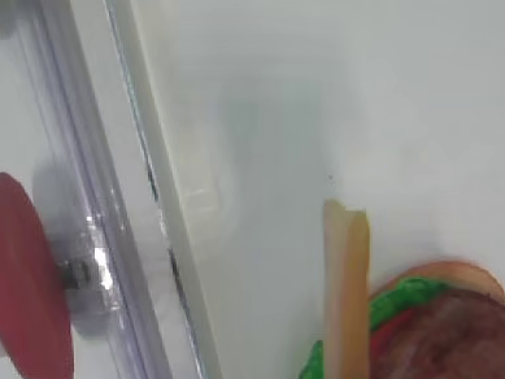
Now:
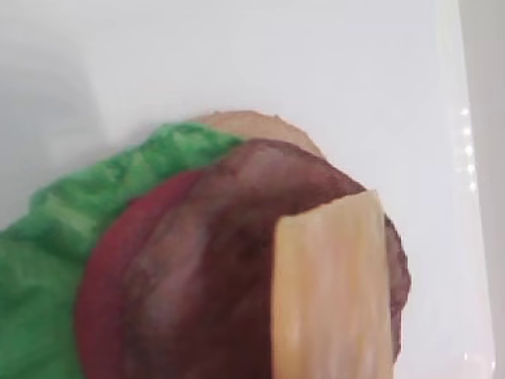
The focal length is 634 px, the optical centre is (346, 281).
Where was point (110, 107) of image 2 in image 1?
[373, 260]
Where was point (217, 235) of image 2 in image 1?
[421, 348]
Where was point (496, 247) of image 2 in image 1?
out of view
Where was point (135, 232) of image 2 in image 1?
[380, 343]
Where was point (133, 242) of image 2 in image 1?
[379, 348]
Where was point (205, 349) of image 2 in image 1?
out of view
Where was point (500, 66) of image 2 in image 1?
out of view
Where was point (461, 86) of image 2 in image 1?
out of view
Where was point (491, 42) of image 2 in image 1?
out of view
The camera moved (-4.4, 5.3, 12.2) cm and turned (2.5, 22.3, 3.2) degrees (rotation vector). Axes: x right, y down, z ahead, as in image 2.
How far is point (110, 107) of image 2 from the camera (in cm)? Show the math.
Match in image 1: (373, 260)
Lens distortion: small
Without the rotation = (373, 260) rotated by (-2.5, -22.3, -3.2) degrees = (117, 293)
Parallax in y = 293 - 107 = 186 px
Pixels from centre = 293 - 281 = 12 px
Depth = (focal length · move down - pixels from centre · move ahead) / parallax = (634 · 5.3 - 12 · 12.2) / 186 = (3360.2 - 146.4) / 186 = 3213.8 / 186 = 17.3 cm
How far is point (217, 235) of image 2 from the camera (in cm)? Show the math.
Match in image 1: (421, 348)
Lens distortion: small
Without the rotation = (421, 348) rotated by (-2.5, -22.3, -3.2) degrees = (174, 382)
Parallax in y = 382 - 235 = 147 px
Pixels from centre = 382 - 281 = 101 px
Depth = (focal length · move down - pixels from centre · move ahead) / parallax = (634 · 5.3 - 101 · 12.2) / 147 = (3360.2 - 1232.2) / 147 = 2128 / 147 = 14.5 cm
